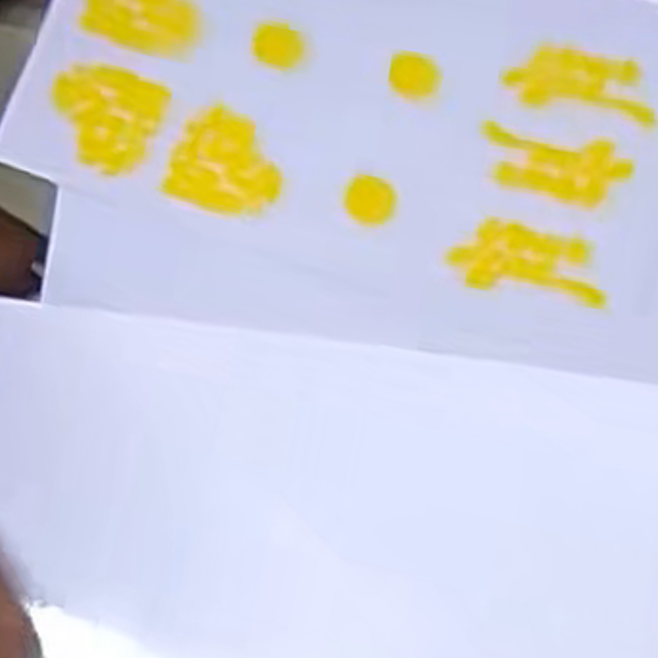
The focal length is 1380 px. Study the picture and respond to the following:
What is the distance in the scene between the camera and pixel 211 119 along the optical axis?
70.1 cm

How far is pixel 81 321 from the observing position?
503mm

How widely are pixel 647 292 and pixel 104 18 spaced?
0.30 metres

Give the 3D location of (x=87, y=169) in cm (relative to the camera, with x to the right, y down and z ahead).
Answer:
(-12.1, -8.0, 67.8)

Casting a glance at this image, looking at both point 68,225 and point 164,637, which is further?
point 68,225

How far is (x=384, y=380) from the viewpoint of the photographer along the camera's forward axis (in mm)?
502

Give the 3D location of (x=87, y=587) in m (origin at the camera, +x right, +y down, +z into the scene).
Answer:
(-0.085, 0.091, 0.483)

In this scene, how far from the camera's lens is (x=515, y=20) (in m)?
0.74

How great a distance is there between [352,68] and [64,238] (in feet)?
0.57

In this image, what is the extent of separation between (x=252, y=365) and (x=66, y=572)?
0.325ft

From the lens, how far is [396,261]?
0.68 meters

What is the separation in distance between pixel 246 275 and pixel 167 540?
0.723 feet

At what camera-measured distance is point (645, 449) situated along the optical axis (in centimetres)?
49.7

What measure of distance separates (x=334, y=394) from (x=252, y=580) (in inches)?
2.83

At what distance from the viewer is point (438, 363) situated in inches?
19.86

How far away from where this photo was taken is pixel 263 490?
494mm

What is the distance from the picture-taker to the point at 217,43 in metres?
0.71

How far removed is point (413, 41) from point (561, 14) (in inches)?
3.24

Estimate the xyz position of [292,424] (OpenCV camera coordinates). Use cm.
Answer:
(-1.4, 3.4, 49.8)
